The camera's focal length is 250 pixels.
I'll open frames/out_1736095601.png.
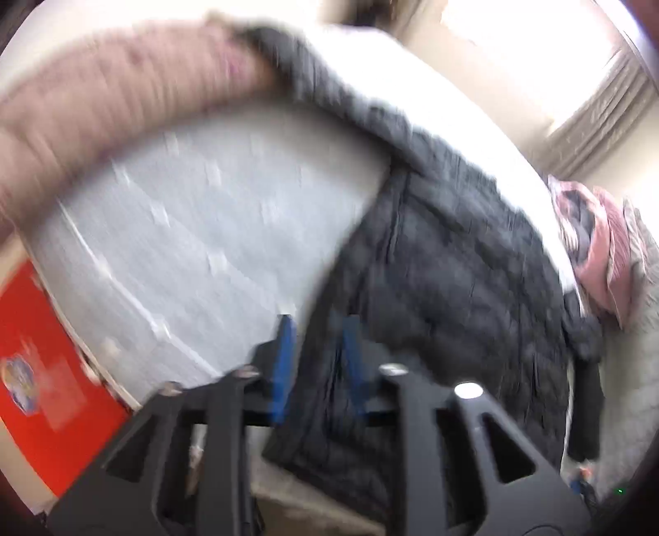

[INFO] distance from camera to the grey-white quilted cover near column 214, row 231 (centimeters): 18
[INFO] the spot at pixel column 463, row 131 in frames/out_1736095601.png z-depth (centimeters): 58
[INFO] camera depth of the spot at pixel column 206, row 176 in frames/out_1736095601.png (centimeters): 20
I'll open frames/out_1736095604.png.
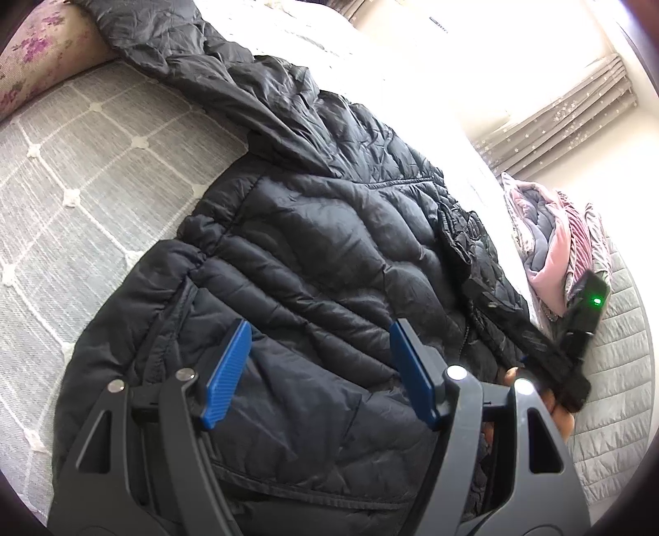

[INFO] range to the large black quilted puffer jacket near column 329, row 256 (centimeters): 17
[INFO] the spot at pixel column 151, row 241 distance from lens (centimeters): 13
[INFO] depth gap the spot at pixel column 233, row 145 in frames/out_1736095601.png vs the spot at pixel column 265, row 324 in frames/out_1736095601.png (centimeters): 6
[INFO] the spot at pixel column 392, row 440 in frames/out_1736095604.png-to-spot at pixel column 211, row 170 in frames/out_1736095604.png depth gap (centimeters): 5
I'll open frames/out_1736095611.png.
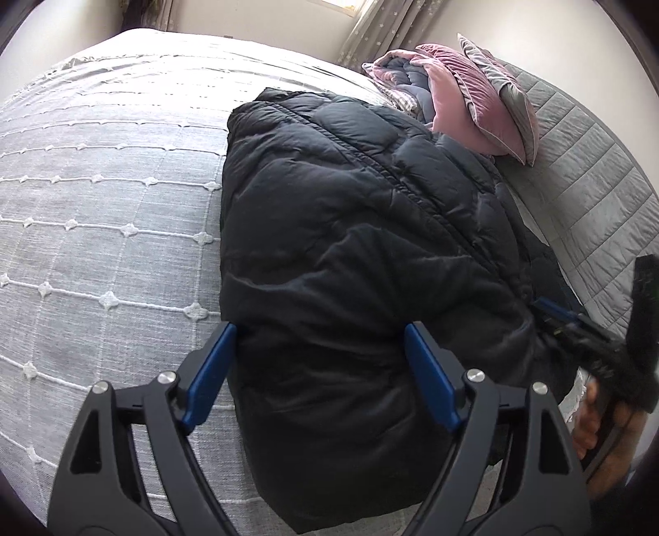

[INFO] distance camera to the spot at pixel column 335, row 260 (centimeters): 12
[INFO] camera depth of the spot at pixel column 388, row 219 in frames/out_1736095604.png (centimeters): 22
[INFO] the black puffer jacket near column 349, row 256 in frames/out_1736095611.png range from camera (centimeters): 12
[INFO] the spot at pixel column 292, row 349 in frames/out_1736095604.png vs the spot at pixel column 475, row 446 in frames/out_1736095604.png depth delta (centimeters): 10
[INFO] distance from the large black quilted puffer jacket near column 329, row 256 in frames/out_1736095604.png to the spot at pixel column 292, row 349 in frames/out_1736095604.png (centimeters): 7
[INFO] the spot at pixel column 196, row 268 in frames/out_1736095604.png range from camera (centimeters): 13
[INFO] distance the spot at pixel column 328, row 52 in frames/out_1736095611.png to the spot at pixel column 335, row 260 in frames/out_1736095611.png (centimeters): 253
